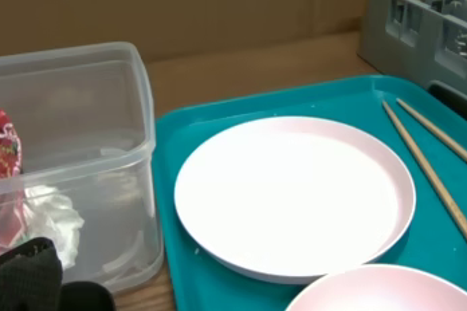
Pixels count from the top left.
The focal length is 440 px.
how far is the teal tray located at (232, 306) off the gripper line vertically in the hand cam
Report lengths in millimetres. Format: JSON Use signs: + is up.
Answer:
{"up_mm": -163}
How far does the TCP still need to travel forward to reach the level of the teal tray? Report lengths in millimetres. Format: JSON
Answer:
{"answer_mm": 122}
Do I correct left or right to get aligned with the teal tray? Format: JSON
Answer:
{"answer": "left"}
